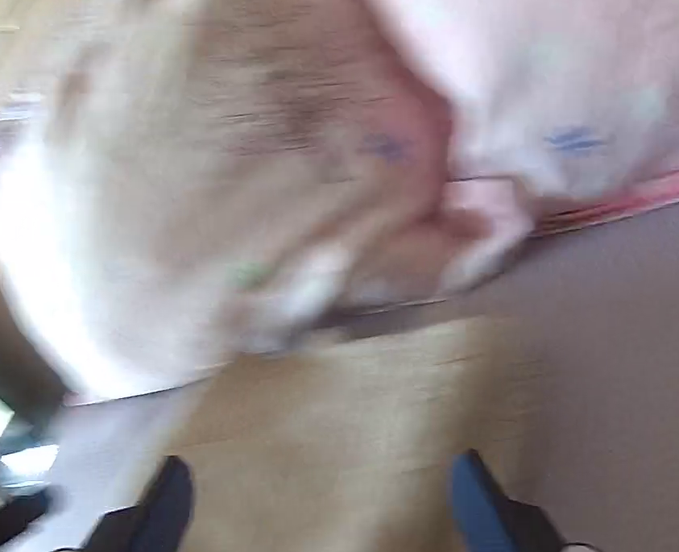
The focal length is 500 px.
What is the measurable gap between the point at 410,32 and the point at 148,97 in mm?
182

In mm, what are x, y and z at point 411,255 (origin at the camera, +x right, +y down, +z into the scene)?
(49, -15, 339)

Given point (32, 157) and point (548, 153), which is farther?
point (32, 157)

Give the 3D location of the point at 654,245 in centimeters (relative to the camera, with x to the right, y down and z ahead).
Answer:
(18.8, -2.4, 25.6)

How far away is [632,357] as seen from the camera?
21.0cm

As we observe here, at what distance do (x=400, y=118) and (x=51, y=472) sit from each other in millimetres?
624

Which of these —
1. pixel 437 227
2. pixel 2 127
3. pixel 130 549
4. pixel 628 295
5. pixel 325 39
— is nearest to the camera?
pixel 130 549

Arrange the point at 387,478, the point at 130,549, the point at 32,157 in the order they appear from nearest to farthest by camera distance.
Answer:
the point at 130,549, the point at 387,478, the point at 32,157

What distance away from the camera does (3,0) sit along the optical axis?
0.409 meters

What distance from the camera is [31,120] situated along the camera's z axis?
0.400 meters

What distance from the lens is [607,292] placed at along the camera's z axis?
0.821 ft

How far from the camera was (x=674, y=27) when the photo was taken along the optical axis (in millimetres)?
179

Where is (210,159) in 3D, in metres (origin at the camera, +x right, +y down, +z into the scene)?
(-0.088, -0.082, 0.332)

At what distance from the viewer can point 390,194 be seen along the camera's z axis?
0.335 meters

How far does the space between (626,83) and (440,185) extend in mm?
152

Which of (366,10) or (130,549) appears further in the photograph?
(366,10)

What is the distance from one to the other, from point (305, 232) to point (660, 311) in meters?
0.235

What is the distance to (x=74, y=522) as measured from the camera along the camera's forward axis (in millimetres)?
427

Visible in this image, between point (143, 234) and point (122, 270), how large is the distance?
0.155ft

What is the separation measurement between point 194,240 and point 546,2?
0.944 ft

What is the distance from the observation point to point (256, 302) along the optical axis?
385 mm

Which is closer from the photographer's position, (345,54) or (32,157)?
(345,54)

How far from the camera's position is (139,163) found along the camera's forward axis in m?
0.342
